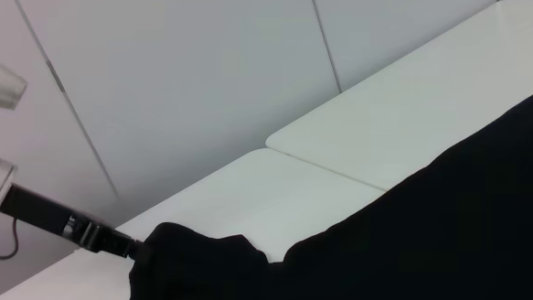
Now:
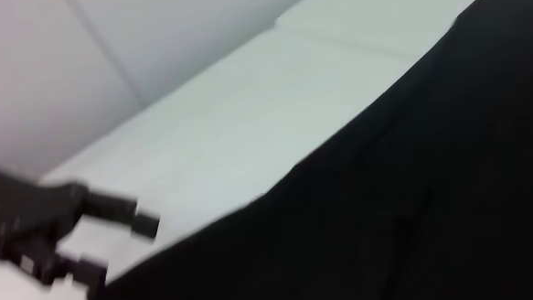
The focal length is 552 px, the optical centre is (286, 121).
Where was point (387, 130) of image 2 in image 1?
[366, 269]
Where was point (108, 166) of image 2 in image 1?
[82, 281]
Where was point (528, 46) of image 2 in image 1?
[502, 196]
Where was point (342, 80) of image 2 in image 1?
[325, 211]
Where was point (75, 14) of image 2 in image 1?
[71, 124]
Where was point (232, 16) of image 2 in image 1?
[223, 135]
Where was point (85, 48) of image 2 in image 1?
[76, 157]
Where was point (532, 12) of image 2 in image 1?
[506, 162]
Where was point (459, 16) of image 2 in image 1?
[438, 157]
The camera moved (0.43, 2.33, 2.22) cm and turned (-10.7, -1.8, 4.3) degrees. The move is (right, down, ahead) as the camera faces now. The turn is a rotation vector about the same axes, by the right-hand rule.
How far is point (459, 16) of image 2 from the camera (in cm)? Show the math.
In image 1: (438, 157)
Lens distortion: small
Without the rotation = (438, 157) rotated by (10.7, 1.8, -4.3) degrees = (456, 41)
Shift in y = 41 - 16 = 25 px
Pixels from centre = 41 - 121 = -80 px
Depth = (focal length × move down - pixels from centre × move ahead) / shift = (552 × 2.33 - (-80) × 2.22) / 25 = (1286.16 - (-177.6)) / 25 = 1463.76 / 25 = 58.6 cm
